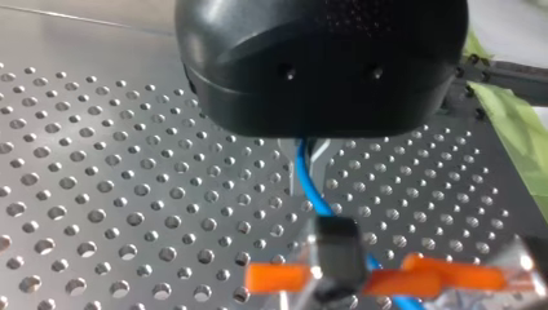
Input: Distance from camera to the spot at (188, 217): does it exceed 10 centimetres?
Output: yes
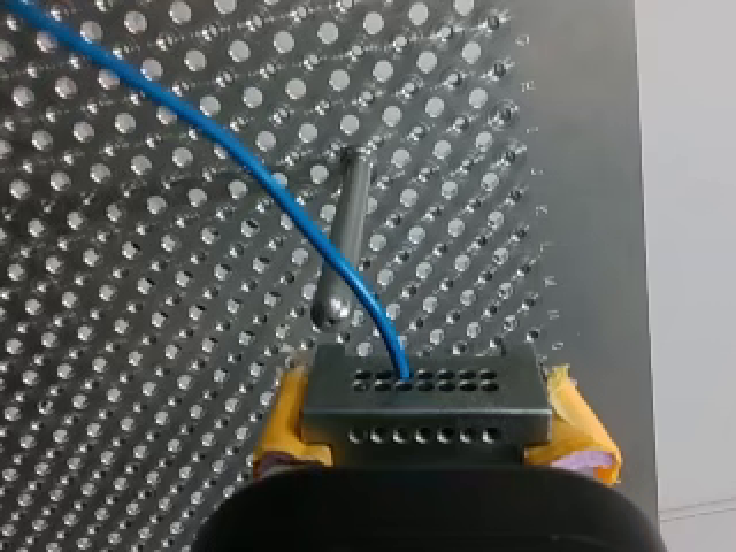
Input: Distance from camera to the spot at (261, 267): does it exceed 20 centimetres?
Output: yes
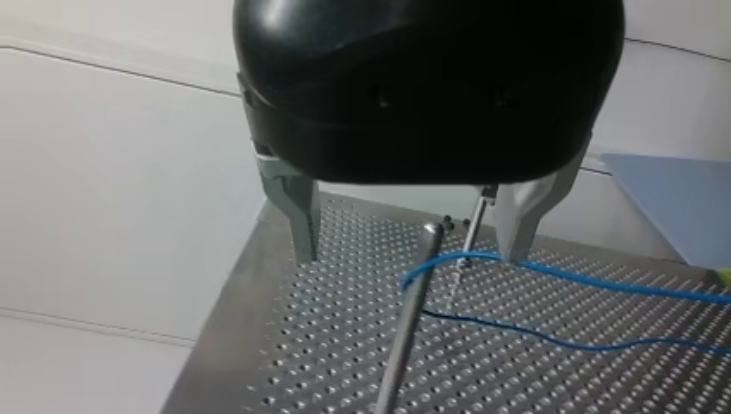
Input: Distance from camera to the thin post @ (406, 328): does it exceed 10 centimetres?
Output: yes
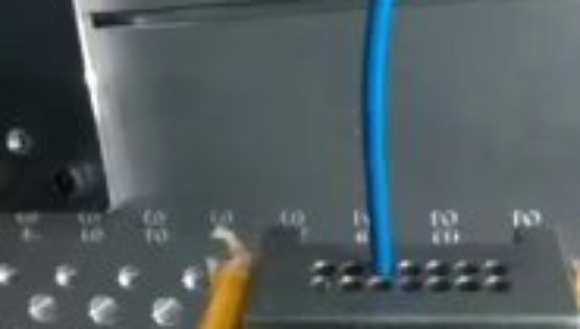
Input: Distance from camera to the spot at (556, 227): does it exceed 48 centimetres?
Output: no
